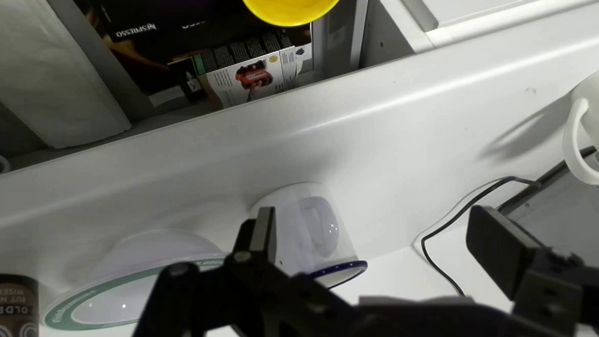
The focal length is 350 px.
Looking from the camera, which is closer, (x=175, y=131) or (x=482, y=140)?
(x=175, y=131)

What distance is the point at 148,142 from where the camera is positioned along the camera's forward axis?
236mm

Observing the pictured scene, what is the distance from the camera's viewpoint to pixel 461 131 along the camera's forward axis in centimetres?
32.5

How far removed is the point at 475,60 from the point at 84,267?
361 mm

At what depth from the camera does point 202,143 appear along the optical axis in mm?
235

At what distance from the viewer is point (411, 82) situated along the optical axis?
253 millimetres

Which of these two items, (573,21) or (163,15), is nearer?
(573,21)

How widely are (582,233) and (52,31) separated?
745 mm

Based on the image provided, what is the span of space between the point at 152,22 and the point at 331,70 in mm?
213

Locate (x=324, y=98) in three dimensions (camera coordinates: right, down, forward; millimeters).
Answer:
(18, -49, 249)

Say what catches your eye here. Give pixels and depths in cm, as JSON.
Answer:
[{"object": "black Nespresso box", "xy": [180, 44], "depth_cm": 37.5}]

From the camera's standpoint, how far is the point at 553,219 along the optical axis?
2.000 ft

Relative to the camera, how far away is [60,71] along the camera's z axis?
0.339 metres

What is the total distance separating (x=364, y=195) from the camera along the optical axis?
1.261ft

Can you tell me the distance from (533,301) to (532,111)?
1.044ft

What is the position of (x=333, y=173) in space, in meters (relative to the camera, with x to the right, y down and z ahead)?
(0.030, 0.004, 0.308)

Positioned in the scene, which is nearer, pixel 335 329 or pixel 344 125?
pixel 335 329

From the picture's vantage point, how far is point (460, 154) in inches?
14.82
